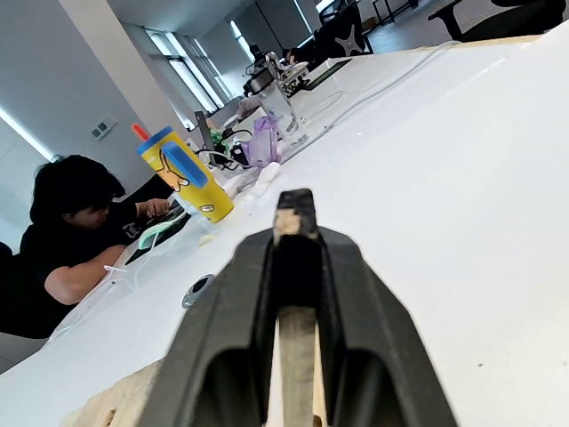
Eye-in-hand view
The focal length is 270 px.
| further back: point (452, 180) or point (554, 61) | Point (554, 61) |
| spatial distance point (452, 180) to point (549, 406) | 19.1 centimetres |
| which farther point (521, 229) or point (557, 45) | Point (557, 45) |
| front-most of point (549, 406), point (388, 209) | Point (549, 406) |
